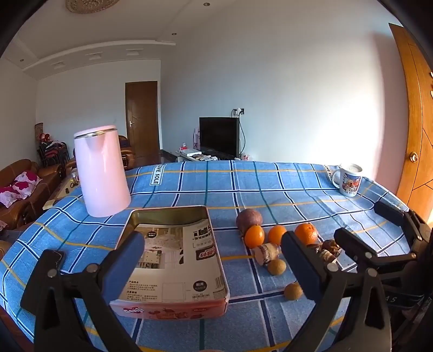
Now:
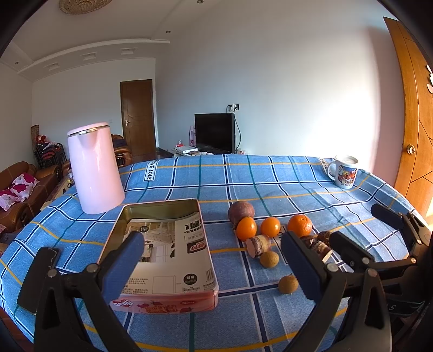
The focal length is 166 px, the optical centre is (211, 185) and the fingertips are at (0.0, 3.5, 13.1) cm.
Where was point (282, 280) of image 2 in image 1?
[288, 287]
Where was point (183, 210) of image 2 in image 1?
[191, 216]
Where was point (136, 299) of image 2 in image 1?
[147, 306]
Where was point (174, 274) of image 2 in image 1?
[183, 281]
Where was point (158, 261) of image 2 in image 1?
[167, 267]
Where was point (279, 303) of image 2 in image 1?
[286, 309]
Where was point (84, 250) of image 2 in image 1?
[91, 254]
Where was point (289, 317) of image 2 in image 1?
[295, 322]
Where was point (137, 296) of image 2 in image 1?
[148, 303]
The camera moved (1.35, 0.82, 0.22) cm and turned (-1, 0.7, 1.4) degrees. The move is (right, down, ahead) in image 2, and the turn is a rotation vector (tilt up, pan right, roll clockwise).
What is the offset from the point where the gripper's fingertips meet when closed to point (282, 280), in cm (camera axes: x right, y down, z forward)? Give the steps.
Match in image 1: (288, 287)
Lens distortion: too large to triangulate
Estimated depth ~ 16.9 cm
Right of the camera ~ 8.9 cm
Down from the camera ~ 12.0 cm
From the fingertips = (right, down, depth) - fingertips = (8.9, 12.0, 16.9) - (0.0, 3.5, 13.1) = (8.9, 8.5, 3.8) cm
If I closed now, would that point be between the fingertips? no
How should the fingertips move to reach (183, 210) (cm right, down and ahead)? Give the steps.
Match in image 1: (191, 216)
Lens distortion: small
With the camera's turn undone = (191, 216) rotated by (1, -0.7, -1.4) degrees = (190, 214)
Disparity in x = 190 - 183 = 7 px, too small to triangulate
Estimated depth ~ 32.3 cm
Right of the camera ~ -5.7 cm
Down from the camera ~ 5.0 cm
From the fingertips = (right, down, depth) - fingertips = (-5.7, 5.0, 32.3) - (0.0, 3.5, 13.1) = (-5.7, 1.5, 19.2) cm
If I closed now, would that point be between the fingertips? no
